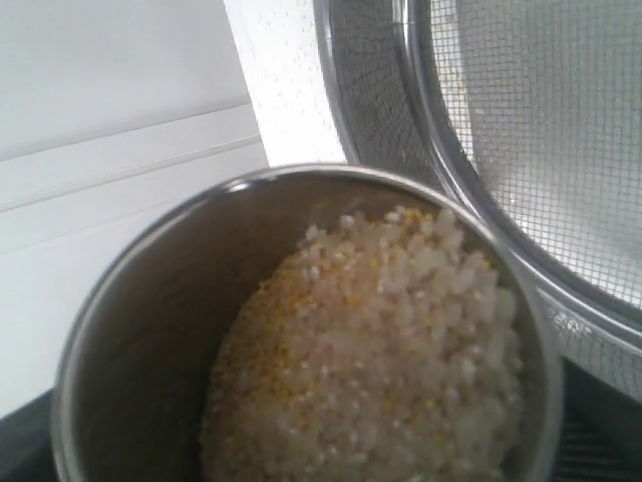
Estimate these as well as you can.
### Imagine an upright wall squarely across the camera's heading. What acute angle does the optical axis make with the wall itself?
About 64 degrees

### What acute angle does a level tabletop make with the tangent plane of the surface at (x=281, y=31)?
About 0 degrees

